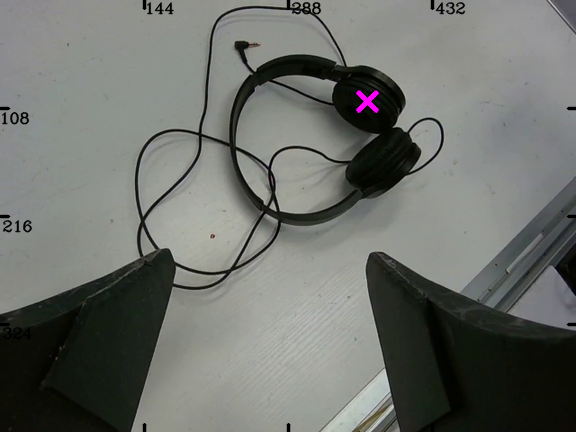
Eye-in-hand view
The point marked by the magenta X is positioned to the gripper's right.
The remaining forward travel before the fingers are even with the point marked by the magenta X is 20.4 centimetres.
